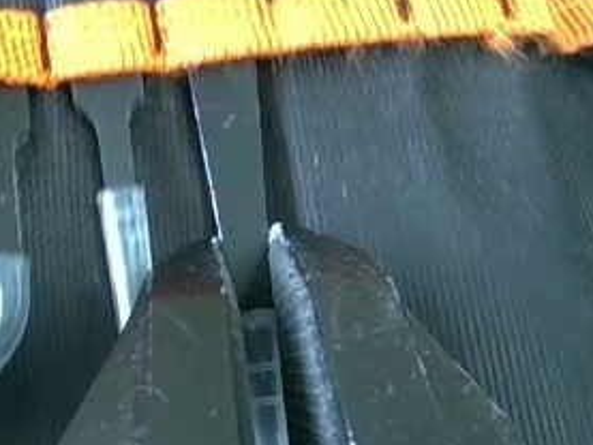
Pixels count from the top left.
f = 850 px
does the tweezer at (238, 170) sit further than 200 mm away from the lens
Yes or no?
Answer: no
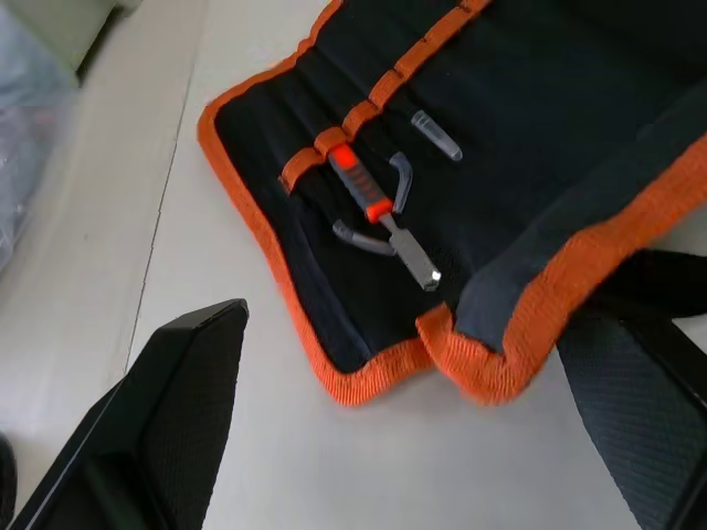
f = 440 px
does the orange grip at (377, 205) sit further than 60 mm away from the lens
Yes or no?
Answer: yes
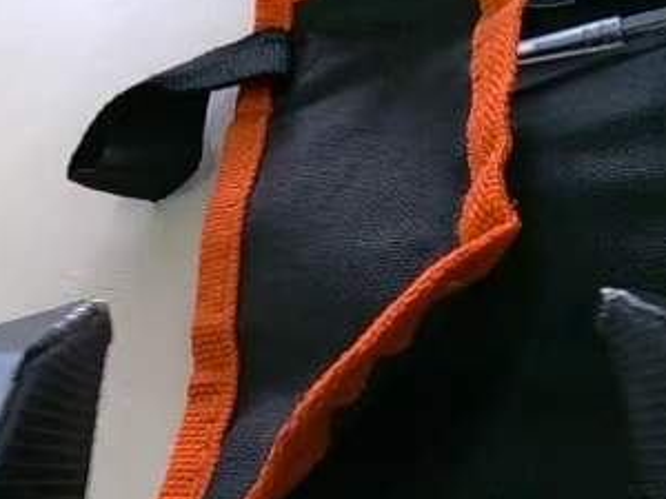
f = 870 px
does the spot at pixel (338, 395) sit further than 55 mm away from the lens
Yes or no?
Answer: yes
